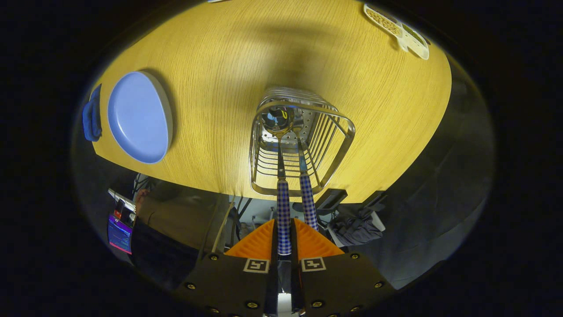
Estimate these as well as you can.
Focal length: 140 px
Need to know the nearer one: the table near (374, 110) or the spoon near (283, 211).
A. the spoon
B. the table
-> A
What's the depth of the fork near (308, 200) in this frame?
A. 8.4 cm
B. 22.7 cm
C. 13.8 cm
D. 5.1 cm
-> C
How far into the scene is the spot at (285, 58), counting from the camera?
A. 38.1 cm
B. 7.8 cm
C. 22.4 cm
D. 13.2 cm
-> D
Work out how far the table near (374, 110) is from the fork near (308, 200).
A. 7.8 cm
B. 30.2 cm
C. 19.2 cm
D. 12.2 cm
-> C
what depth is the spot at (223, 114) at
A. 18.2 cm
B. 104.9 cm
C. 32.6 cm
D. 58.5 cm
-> A
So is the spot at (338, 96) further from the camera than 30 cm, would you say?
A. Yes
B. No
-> B
